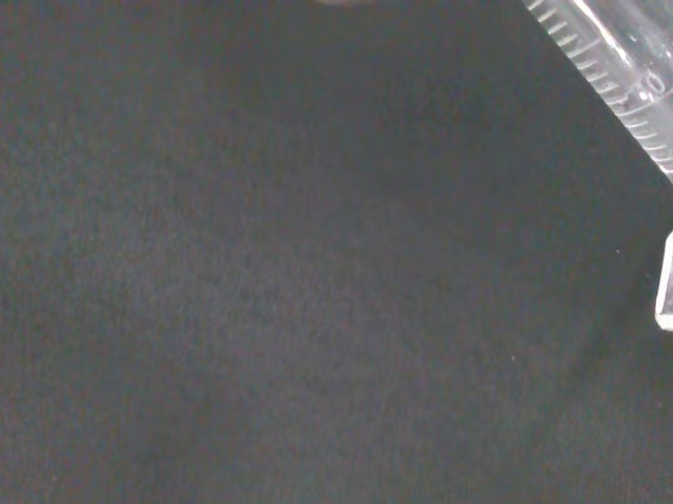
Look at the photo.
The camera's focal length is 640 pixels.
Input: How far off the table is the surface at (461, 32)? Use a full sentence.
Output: Measured up from the table, the surface at (461, 32) is at 0.0 cm.
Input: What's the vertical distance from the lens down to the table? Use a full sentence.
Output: The lens's height over the table is 29.7 cm.
